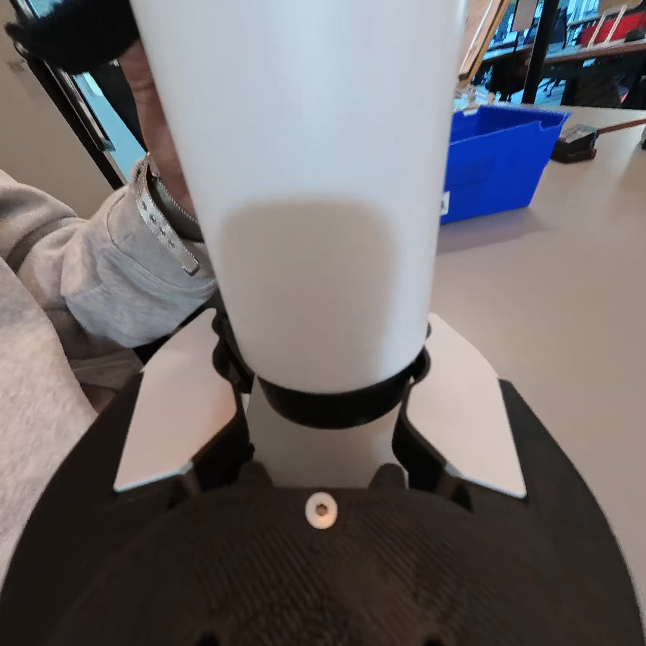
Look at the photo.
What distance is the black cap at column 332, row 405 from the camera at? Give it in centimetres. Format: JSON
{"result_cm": 8.9}
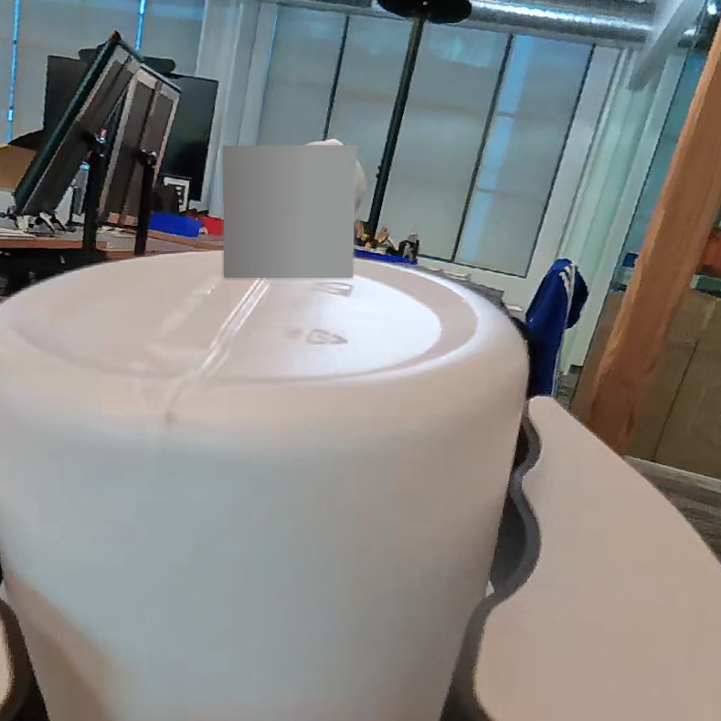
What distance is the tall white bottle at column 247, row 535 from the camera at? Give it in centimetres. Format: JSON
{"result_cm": 7.4}
